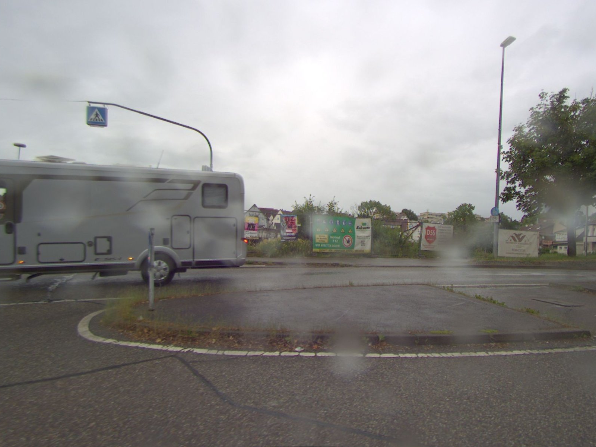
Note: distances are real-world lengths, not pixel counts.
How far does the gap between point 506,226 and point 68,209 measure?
24995 millimetres

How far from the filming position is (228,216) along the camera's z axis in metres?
9.02

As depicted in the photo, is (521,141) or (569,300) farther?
(521,141)

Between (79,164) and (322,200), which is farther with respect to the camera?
(322,200)

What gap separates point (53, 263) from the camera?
7.70 metres

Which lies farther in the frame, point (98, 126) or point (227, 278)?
point (227, 278)

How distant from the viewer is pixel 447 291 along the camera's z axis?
7113mm

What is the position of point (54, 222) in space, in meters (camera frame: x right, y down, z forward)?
(-5.05, -0.01, 7.74)

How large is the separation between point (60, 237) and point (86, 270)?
0.82 metres

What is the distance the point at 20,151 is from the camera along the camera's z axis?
7393 millimetres

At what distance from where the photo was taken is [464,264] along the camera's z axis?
563 inches

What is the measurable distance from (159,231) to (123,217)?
807 millimetres

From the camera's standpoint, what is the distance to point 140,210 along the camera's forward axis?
8314 millimetres

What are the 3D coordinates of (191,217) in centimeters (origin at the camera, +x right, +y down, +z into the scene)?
(-249, -13, 868)

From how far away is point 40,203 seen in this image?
7643 mm

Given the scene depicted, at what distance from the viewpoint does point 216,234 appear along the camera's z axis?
8.94 metres

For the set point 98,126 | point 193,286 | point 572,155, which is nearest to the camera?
point 193,286

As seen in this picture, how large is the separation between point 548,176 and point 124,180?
22.0 meters

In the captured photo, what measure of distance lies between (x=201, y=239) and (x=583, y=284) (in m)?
9.45

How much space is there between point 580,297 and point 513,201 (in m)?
13.0

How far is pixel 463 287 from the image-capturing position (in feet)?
26.0

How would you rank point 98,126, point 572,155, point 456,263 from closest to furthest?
1. point 98,126
2. point 456,263
3. point 572,155

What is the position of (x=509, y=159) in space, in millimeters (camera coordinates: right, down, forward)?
(10749, -3126, 18389)
